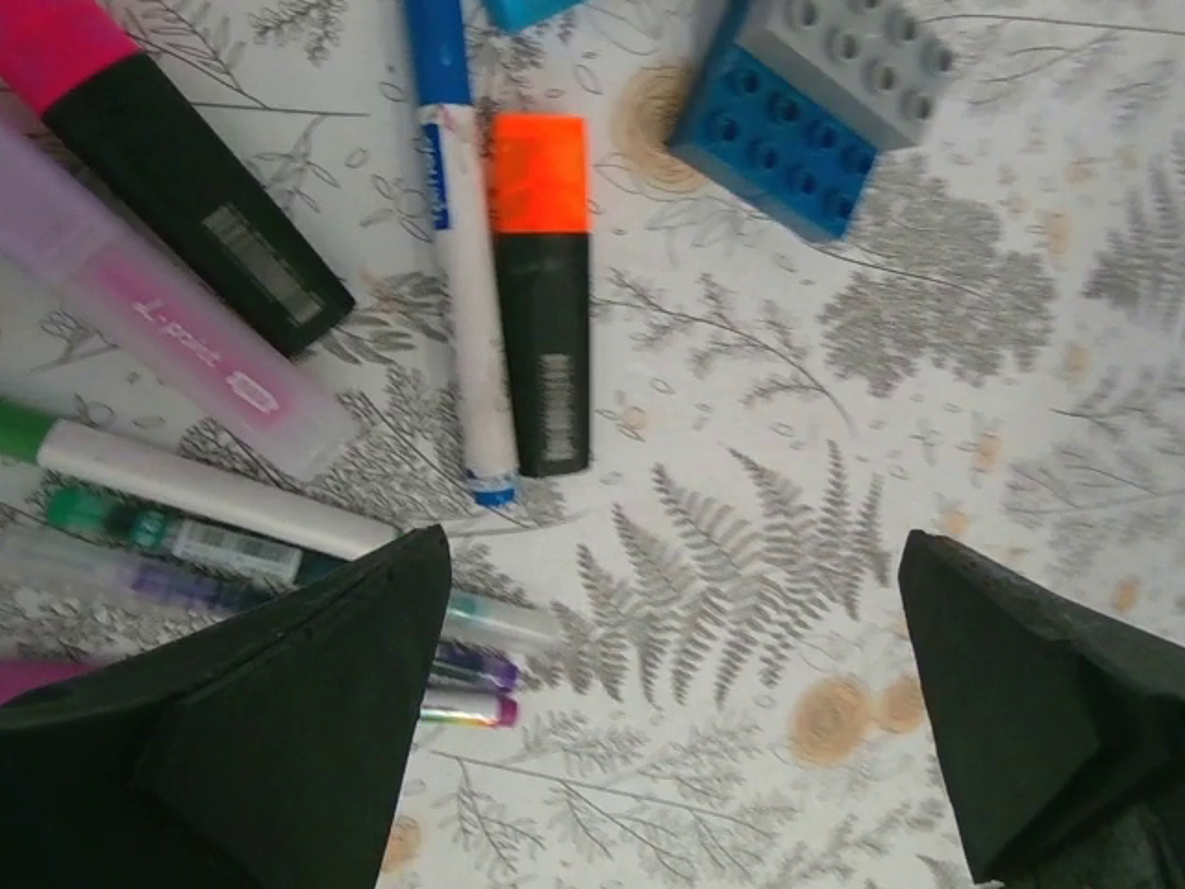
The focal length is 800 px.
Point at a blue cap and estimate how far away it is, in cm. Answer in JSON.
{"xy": [432, 73], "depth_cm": 20.8}
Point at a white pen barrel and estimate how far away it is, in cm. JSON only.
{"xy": [82, 452], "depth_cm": 19.4}
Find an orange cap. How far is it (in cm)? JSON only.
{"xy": [539, 139], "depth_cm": 22.1}
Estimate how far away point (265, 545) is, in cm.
21.8
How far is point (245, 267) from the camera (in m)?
0.198
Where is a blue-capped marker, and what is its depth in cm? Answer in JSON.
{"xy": [458, 202], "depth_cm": 21.6}
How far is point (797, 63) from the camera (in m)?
0.231
